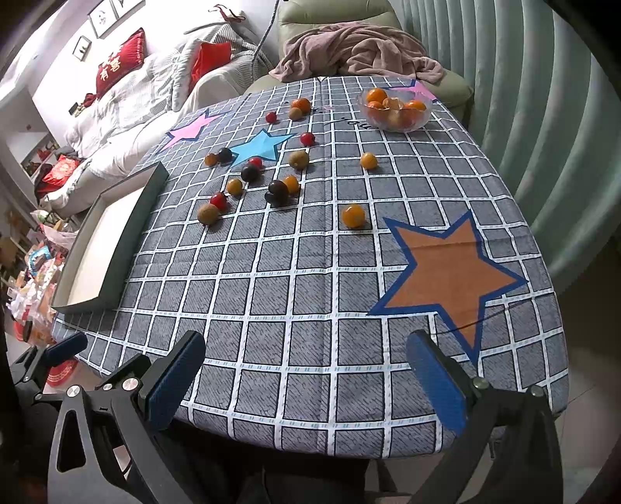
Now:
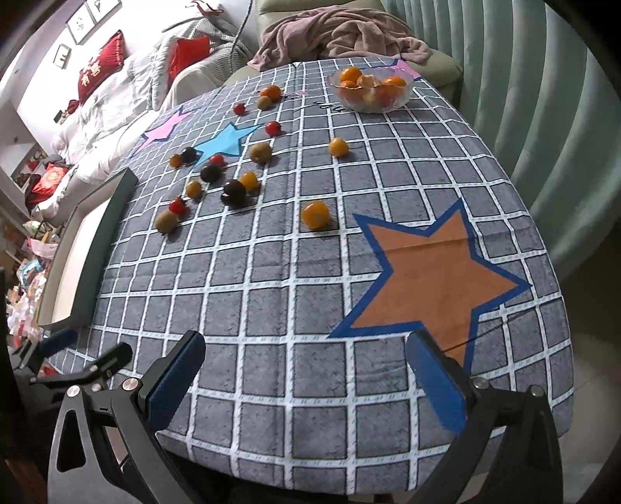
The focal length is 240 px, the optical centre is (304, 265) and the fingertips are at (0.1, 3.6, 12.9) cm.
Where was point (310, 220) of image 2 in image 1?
[349, 220]
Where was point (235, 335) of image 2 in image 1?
[282, 314]
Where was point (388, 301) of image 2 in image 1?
[414, 288]
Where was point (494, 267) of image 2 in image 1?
[497, 265]
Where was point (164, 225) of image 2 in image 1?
[206, 217]
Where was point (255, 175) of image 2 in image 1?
[295, 179]
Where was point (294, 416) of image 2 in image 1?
[338, 382]
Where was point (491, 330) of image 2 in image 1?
[495, 314]
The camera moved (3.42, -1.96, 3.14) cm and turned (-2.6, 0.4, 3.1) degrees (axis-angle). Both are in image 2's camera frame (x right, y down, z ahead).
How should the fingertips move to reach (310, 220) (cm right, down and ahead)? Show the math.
Match in image 1: (349, 220)
Lens distortion: small
With the camera's turn undone = (349, 220) rotated by (2.6, -0.4, -3.1) degrees = (345, 206)
Shift in x = 345 - 310 = 35 px
Pixels from centre = 345 - 304 = 41 px
Depth = (focal length × move right - pixels from centre × move ahead) / shift = (240 × 3.42 - 41 × 3.14) / 35 = (820.8 - 128.74) / 35 = 692.06 / 35 = 19.8 cm
Right of the camera = (x - centre x) × depth / focal length = (310 - 304) × 19.8 / 240 = 0.5 cm
Down from the camera = (y - centre y) × depth / focal length = (220 - 265) × 19.8 / 240 = -3.7 cm
Offset = (right, down, depth) - fingertips = (0.5, -3.7, 19.8) - (0.1, 3.6, 12.9) = (0.4, -7.3, 6.9) cm
Between the fingers? no
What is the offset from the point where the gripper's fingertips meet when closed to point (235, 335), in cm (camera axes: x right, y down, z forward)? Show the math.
Match in image 1: (282, 314)
Lens distortion: too large to triangulate
Depth ≈ 16.8 cm
Right of the camera ≈ -5.2 cm
Down from the camera ≈ 5.3 cm
Offset = (right, down, depth) - fingertips = (-5.2, 5.3, 16.8) - (0.1, 3.6, 12.9) = (-5.3, 1.7, 3.9) cm
Between the fingers? no
